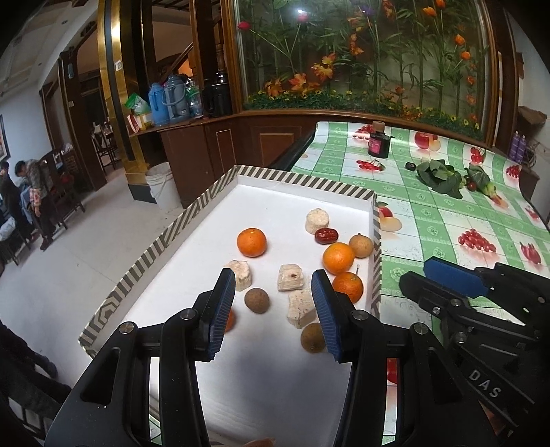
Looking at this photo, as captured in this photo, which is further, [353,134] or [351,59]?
[351,59]

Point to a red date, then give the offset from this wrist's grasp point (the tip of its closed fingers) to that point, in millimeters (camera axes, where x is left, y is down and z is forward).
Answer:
[326,236], offset (-62, -22, 108)

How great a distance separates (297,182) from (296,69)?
1155 mm

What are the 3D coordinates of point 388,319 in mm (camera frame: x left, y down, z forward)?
(-111, 91, 167)

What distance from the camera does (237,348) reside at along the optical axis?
0.15 m

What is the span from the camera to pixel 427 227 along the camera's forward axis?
0.858ft

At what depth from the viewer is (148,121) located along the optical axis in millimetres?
1337

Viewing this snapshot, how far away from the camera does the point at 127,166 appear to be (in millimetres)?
1728

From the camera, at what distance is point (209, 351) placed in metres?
0.07

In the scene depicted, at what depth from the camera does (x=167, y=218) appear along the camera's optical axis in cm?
162.3

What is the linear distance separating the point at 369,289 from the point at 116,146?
4559 mm

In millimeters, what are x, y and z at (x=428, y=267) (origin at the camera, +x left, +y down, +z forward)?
(-122, 33, 131)

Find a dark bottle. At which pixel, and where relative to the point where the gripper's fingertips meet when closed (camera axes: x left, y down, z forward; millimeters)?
(378, 141), offset (-261, -241, 316)

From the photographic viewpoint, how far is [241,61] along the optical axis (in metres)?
1.08

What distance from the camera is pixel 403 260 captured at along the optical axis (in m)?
0.22

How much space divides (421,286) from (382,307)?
3.44 inches

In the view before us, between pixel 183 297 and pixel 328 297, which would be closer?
pixel 328 297

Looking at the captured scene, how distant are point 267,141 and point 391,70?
3.155ft

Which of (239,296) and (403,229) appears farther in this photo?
(403,229)
